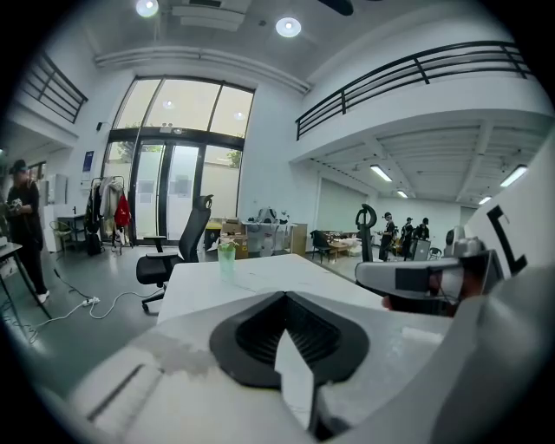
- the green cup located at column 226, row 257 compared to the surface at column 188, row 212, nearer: The green cup located at column 226, row 257
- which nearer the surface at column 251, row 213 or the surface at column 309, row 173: The surface at column 251, row 213
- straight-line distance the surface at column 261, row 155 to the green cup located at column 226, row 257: 3.0 m
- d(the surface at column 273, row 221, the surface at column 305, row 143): 1.9 m
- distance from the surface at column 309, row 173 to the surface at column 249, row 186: 1.7 m
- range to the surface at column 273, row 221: 2.8 m
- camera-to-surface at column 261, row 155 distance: 2.9 m
